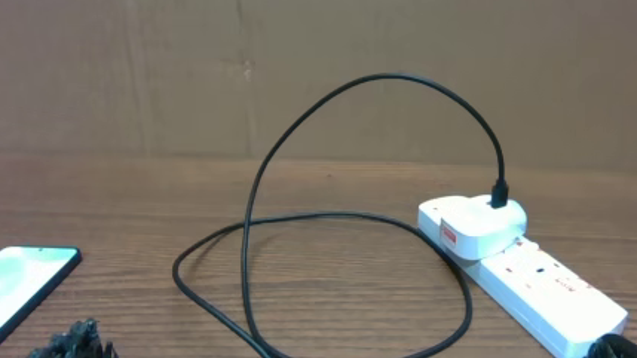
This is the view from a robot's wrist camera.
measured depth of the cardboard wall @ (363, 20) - 56.4 cm.
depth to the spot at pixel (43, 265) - 43.0 cm.
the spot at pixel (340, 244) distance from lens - 45.8 cm.
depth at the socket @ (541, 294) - 34.1 cm.
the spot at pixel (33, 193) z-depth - 57.7 cm.
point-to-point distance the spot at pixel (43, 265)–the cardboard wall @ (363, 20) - 41.0 cm.
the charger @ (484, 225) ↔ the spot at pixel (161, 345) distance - 26.0 cm.
